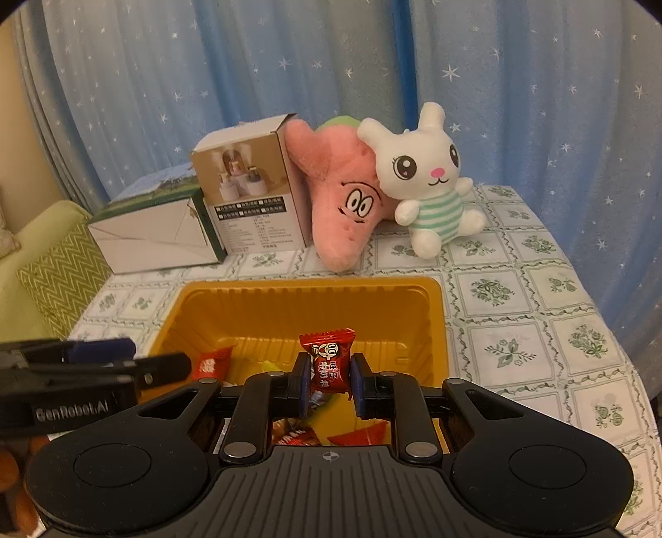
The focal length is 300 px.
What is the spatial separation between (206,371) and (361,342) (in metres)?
0.156

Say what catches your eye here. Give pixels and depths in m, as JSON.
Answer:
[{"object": "red candy", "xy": [328, 358], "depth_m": 0.139}]

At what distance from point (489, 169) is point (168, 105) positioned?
77.7 centimetres

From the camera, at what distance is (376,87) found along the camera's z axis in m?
0.441

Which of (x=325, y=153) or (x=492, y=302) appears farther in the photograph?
(x=325, y=153)

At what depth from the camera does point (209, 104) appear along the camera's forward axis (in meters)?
0.622

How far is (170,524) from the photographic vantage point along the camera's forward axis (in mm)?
33

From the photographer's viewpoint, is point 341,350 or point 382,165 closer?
point 341,350

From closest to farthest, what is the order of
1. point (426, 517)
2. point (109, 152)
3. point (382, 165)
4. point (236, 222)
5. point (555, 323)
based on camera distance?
point (426, 517)
point (555, 323)
point (382, 165)
point (236, 222)
point (109, 152)

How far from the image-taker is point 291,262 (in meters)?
0.432

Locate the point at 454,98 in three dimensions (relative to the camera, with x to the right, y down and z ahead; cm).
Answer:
(20.8, -31.6, 42.1)

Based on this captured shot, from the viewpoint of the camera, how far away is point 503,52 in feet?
1.107

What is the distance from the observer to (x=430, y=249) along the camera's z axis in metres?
0.358

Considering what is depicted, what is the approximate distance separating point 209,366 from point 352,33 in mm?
524

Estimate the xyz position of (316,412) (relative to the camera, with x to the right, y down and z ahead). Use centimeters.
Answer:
(-1.2, 11.2, 25.9)

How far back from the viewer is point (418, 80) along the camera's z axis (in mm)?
418

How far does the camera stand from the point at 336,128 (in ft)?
1.245

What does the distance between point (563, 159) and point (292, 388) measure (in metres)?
0.661
